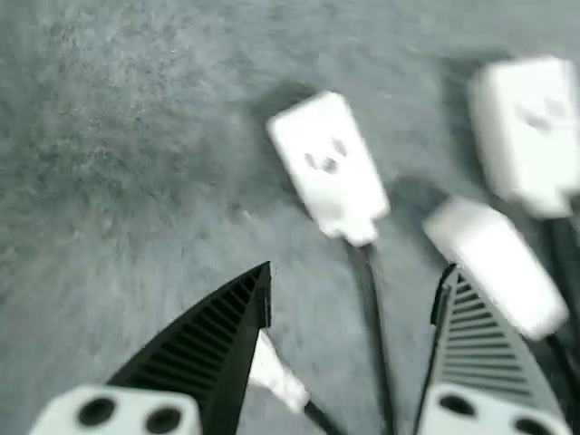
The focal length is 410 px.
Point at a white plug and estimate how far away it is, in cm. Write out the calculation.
Location: (317, 140)
Edge pixels: (300, 103), (368, 242)
Apparent size = √((368 − 300)² + (242 − 103)²) = 155 px
Real size ≈ 6.2 cm
Distance from the camera = focal length × real size / apparent size = 410 × 6.2 / 155 = 16.4 cm
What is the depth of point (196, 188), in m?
0.174
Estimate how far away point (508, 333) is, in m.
0.092
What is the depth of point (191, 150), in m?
0.173
